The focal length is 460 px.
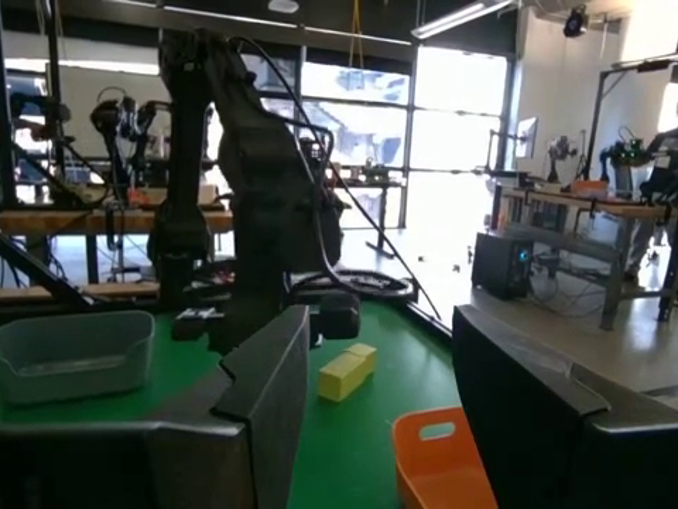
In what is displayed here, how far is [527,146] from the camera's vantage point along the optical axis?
4150mm

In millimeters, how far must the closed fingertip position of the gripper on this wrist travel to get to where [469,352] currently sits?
21

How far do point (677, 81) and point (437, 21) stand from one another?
228.1 centimetres

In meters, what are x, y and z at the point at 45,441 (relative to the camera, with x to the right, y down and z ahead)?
(-0.022, 0.014, 0.036)

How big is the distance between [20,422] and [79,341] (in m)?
0.119

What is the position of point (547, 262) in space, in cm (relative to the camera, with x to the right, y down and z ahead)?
(176.0, 6.4, 385.8)

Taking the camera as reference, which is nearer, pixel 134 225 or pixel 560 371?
pixel 560 371

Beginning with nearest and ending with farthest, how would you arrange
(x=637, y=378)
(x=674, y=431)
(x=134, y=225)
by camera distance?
(x=674, y=431) → (x=134, y=225) → (x=637, y=378)

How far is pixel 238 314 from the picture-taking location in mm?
421

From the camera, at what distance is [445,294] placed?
3.664 m

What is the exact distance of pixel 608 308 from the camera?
314.1 cm

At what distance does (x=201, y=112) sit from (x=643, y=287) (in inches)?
145.72

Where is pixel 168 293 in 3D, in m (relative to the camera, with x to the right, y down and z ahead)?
(-0.265, 0.060, 0.727)

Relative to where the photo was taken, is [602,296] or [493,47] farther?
[493,47]

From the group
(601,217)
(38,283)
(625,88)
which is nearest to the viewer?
(38,283)

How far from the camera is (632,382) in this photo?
2.395 meters

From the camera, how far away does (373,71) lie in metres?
4.593

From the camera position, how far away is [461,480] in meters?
0.377

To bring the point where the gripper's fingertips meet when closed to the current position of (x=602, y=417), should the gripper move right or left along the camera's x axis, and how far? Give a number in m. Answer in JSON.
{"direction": "right", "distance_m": 0.021}

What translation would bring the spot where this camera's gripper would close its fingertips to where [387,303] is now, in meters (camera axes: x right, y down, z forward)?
(0.076, 0.070, 0.730)

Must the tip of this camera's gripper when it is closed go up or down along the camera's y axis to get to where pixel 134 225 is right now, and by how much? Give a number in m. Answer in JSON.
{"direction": "up", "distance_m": 0.121}

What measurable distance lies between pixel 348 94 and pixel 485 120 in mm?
1484

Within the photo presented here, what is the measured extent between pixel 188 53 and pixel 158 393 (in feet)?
1.276

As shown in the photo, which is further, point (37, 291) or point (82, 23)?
point (82, 23)

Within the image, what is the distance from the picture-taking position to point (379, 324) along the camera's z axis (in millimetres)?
734

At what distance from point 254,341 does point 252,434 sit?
0.99 inches

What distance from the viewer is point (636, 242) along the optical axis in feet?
10.904
